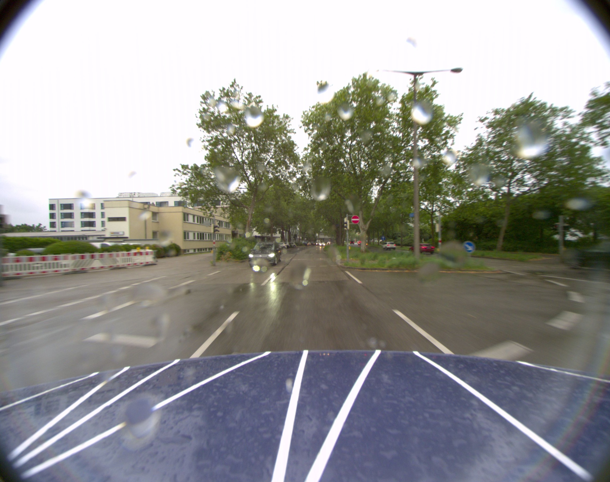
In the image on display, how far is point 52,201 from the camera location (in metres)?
73.8

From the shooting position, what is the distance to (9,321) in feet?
16.5

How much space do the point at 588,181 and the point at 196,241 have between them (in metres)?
44.3

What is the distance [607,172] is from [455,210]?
1652 cm

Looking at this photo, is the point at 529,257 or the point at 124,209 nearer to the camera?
the point at 529,257

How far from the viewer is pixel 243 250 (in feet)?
62.7

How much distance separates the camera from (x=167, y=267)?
14860mm

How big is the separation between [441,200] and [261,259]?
33.6 metres

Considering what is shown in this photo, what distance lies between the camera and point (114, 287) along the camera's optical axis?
348 inches

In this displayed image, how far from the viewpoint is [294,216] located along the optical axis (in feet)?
158

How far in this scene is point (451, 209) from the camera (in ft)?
107

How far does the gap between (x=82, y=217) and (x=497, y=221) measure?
11458cm

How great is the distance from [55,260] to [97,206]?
86.9 metres

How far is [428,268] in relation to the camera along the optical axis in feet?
36.4

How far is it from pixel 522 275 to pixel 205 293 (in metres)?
14.2

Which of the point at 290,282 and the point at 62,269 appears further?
the point at 62,269

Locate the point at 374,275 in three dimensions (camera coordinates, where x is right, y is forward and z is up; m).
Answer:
(3.45, 10.84, -1.63)

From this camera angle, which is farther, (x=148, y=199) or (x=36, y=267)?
(x=148, y=199)

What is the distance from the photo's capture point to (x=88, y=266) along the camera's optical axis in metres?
14.5

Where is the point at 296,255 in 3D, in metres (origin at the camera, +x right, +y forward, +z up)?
(-1.09, 23.84, -1.39)

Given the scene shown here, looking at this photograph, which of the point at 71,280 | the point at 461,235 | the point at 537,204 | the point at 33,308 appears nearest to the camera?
the point at 33,308

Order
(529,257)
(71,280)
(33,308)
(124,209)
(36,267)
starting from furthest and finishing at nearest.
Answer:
(124,209) > (529,257) > (36,267) > (71,280) > (33,308)

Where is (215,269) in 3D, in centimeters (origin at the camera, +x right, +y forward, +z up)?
(-597, 1412, -172)
